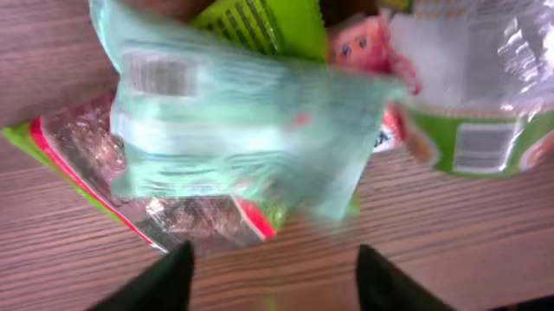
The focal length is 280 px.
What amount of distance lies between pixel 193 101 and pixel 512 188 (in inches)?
10.97

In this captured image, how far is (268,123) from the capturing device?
114 millimetres

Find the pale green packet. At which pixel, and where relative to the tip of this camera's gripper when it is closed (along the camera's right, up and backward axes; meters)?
(252, 130), offset (-0.009, 0.045, -0.020)

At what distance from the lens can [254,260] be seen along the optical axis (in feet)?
0.78

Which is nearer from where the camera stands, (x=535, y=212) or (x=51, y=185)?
(x=51, y=185)

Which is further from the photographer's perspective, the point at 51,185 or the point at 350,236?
the point at 350,236

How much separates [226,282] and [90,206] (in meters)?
0.13

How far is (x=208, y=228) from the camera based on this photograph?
0.17m

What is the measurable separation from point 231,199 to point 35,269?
6.90 inches

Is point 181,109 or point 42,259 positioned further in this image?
point 42,259

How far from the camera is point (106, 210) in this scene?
166mm

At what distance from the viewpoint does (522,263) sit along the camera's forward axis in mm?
308

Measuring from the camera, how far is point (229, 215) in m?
0.17

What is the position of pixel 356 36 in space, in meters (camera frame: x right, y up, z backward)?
(0.038, 0.054, -0.129)

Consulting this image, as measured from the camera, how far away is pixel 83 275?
220 mm

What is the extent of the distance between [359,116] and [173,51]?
0.07 metres

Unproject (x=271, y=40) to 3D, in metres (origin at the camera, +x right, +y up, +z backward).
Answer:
(-0.001, 0.048, -0.117)

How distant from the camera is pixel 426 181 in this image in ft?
0.73
